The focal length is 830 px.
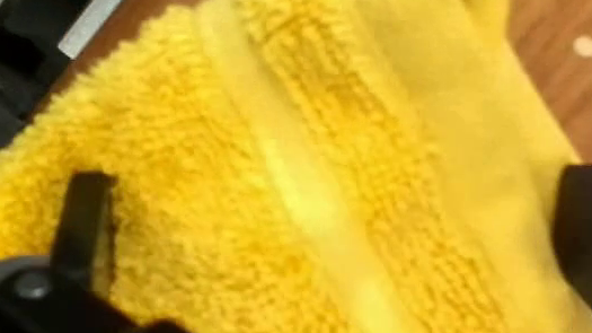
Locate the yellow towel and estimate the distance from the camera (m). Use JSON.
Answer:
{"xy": [250, 181], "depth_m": 0.152}

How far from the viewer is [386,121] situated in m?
0.154

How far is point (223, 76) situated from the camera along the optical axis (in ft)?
0.494

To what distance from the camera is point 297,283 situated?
156 mm

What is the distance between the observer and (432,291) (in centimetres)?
16.1

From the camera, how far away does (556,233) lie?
0.560ft

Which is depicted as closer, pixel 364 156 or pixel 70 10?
pixel 364 156

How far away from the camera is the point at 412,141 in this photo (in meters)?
0.156

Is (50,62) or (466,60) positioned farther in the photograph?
(50,62)

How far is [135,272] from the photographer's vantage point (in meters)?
0.155

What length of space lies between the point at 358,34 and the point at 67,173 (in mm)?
59

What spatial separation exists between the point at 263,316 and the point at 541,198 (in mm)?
57

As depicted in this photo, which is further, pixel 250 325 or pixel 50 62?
pixel 50 62

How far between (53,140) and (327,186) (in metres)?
0.052

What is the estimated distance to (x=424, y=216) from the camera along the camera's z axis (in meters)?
0.159

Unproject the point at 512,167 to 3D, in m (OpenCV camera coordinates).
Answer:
(0.039, 0.000, 0.159)

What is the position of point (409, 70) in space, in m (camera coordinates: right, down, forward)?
(0.020, -0.018, 0.153)
